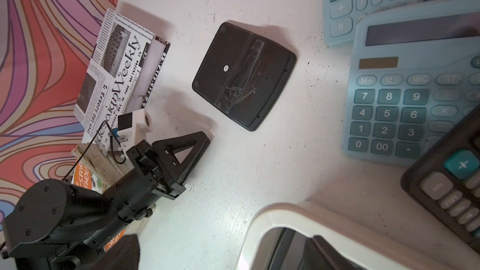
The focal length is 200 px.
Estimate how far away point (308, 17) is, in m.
0.274
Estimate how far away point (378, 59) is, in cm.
21.3
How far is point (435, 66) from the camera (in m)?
0.192
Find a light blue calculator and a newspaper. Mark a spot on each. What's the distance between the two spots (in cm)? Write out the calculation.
Light blue calculator: at (432, 58), depth ~ 19.3 cm
Newspaper: at (122, 73), depth ~ 39.8 cm
Gap across the image ~ 41.4 cm
Depth gap = 39.8 - 19.3 = 20.5 cm
Total distance = sqrt(gap across the image**2 + depth gap**2) = sqrt(41.4**2 + 20.5**2) = 46.2 cm
